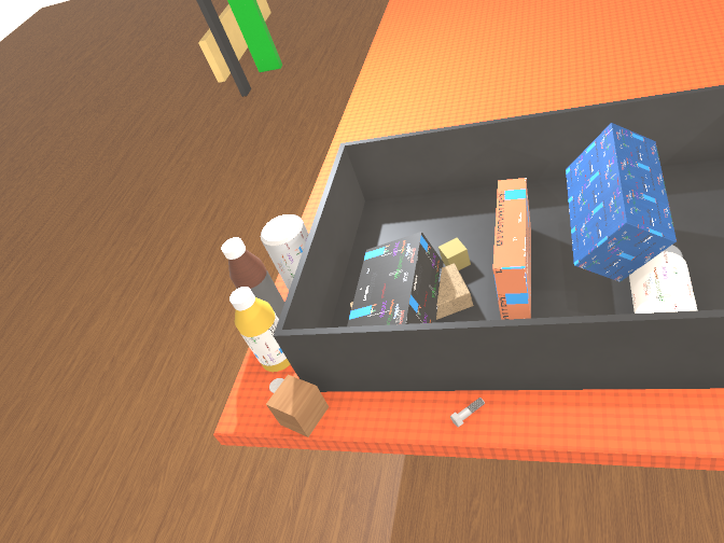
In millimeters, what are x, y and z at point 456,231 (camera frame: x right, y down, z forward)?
(146, -62, 969)

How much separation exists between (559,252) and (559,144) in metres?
0.178

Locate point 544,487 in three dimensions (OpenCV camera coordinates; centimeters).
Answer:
(39.0, 46.1, 134.2)

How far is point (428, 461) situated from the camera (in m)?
1.463

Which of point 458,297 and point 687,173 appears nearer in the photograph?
point 458,297

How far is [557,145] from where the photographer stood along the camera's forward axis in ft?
3.099

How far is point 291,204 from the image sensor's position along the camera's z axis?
2374 mm

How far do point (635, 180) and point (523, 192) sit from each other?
5.88 inches

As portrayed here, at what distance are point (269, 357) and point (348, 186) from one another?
1.049ft

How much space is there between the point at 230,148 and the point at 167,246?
63.7 cm

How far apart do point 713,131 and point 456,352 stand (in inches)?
20.12

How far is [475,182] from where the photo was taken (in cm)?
102.1

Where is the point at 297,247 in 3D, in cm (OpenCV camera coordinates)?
(-9.2, -3.5, 89.6)

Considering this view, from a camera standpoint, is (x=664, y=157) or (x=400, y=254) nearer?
(x=400, y=254)

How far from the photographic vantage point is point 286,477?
1.543 m

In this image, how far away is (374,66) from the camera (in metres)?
1.456

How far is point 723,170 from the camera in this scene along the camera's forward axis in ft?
2.932

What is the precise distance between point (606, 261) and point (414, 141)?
0.372m

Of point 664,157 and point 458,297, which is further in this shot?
point 664,157

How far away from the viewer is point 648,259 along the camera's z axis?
0.730 meters

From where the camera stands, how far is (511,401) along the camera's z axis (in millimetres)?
737
